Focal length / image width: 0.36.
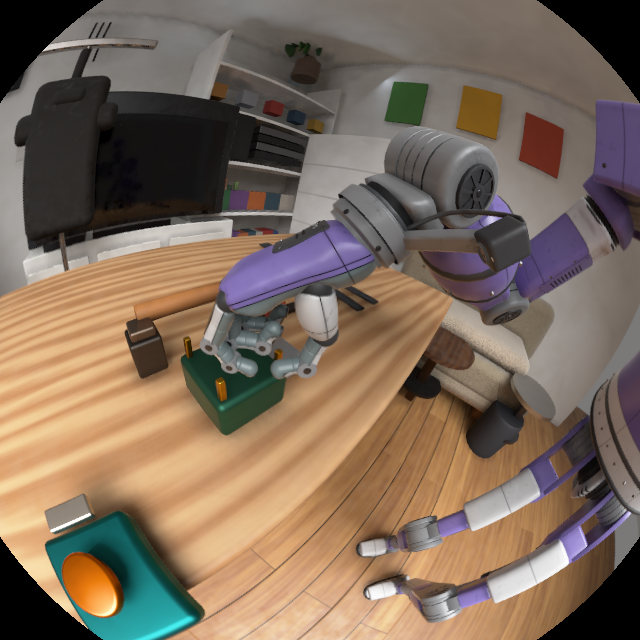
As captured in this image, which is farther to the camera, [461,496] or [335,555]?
[461,496]

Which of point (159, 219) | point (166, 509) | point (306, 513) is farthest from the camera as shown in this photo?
point (159, 219)

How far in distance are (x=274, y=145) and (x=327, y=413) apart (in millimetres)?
1984

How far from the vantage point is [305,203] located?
193.7cm

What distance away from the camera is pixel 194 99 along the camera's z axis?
0.763 metres

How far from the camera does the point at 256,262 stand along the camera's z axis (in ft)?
0.459

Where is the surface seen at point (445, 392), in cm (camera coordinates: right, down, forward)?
(90.9, 52.5, 146.4)

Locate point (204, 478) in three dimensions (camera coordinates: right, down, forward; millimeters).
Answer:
(-119, 164, 181)

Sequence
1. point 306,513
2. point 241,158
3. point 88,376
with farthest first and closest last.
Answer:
point 241,158, point 306,513, point 88,376

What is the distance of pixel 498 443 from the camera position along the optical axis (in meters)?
0.908

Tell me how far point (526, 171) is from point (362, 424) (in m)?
2.054

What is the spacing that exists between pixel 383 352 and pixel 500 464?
1388mm

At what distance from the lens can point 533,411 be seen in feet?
2.363

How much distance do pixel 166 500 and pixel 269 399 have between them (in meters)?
0.171

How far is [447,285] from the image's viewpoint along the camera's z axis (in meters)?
0.211

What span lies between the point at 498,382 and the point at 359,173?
5.646 ft

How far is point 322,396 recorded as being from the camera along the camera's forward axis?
0.321 m

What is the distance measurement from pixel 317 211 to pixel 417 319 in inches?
63.59

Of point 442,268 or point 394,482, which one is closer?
point 442,268

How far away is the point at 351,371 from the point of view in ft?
1.246

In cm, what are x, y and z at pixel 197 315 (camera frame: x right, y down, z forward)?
(-24.1, -0.9, 41.6)

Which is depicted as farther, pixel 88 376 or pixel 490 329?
pixel 490 329

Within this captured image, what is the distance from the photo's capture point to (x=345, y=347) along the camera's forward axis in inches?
17.10
